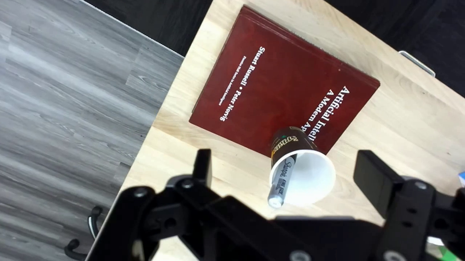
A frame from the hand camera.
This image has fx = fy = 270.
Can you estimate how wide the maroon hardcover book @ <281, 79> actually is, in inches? 9.5 in
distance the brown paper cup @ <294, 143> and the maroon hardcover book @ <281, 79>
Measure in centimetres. 10.5 cm
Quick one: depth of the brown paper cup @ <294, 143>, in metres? 0.370 m
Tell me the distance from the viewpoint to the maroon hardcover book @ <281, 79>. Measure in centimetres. 40.9 cm
